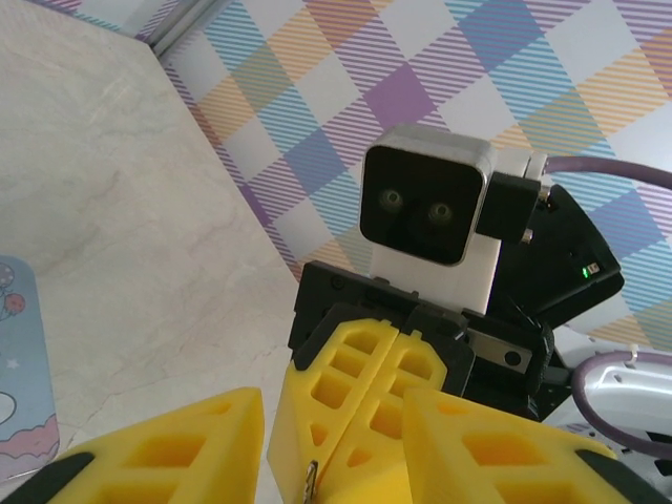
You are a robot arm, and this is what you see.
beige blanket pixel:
Not in this picture.
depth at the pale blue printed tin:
220 mm.
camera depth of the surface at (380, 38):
659 mm.
